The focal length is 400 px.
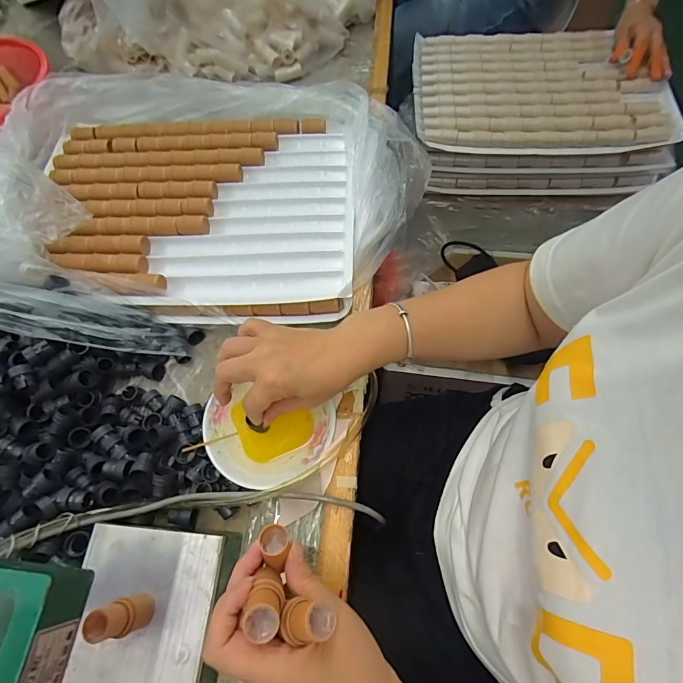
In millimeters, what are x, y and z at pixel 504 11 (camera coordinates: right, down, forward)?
(359, -728, 885)

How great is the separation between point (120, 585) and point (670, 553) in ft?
1.283

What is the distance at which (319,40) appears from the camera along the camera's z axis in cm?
69.4

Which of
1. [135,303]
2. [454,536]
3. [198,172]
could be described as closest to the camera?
[454,536]

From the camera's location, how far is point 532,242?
0.917 meters

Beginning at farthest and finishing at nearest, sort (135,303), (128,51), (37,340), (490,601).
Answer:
1. (128,51)
2. (135,303)
3. (37,340)
4. (490,601)

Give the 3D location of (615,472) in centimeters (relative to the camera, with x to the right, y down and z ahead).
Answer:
(13.8, 6.6, 20.3)

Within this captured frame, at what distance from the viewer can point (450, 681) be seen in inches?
14.23

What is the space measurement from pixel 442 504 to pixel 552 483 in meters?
0.186

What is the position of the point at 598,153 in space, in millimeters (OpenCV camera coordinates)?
(441, -324, 688)

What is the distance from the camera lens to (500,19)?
904mm

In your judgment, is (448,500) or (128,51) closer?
(448,500)

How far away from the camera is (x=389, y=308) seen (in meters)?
0.372

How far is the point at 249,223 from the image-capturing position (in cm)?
51.3

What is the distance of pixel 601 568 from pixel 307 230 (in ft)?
1.417

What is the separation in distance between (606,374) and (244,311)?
1.204ft

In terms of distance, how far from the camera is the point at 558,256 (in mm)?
315

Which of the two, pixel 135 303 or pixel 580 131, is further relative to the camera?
pixel 580 131

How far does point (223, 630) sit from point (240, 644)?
0.042ft

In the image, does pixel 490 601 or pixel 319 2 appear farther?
pixel 319 2

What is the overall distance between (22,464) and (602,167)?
94.8cm

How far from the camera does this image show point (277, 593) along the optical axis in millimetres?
254

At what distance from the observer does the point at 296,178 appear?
0.547m
